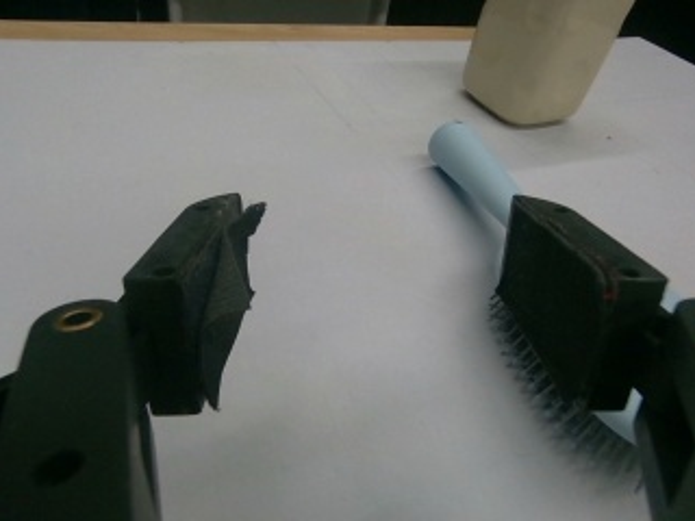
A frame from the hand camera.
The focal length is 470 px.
Relative to the spot at (187, 305), how far back does the hairbrush at (472, 168) sit?
Approximately 18.8 cm
which one is more distant the spot at (83, 315) or the spot at (289, 116)
The spot at (289, 116)
Figure out whether the spot at (142, 33) or the spot at (370, 278) is nearer the camera.
The spot at (370, 278)
How far does the spot at (370, 278) sit from the spot at (289, 116)?
Approximately 15.6 cm
The spot at (114, 263) — depth?
Approximately 20.4 cm
More than 49 cm between the camera and the spot at (415, 272)? Return a boolean.
False
